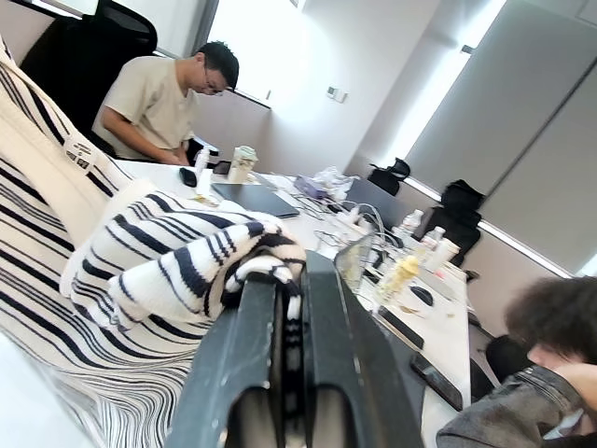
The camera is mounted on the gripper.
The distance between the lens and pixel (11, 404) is 31.3cm.
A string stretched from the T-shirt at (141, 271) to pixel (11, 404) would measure 41.2cm.
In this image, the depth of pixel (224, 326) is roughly 6.1cm.
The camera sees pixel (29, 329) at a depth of 14.6cm.
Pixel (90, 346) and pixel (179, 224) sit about 8.8cm from each other.
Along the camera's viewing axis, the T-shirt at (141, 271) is 7.5cm out.
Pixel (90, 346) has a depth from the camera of 13.0cm.
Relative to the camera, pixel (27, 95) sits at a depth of 12.3cm.
